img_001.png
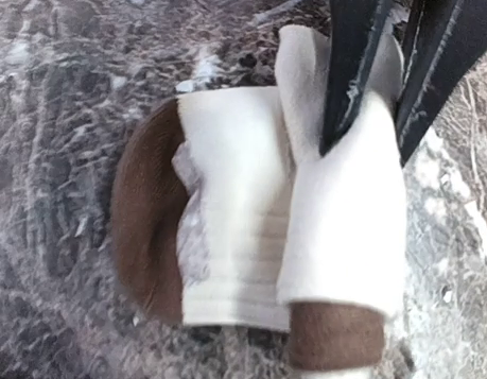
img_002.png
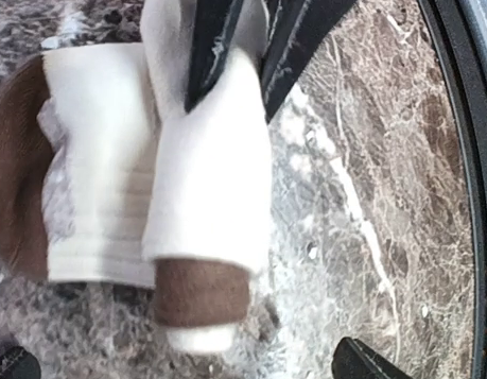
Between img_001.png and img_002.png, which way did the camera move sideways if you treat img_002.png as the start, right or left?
left
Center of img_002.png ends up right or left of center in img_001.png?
right
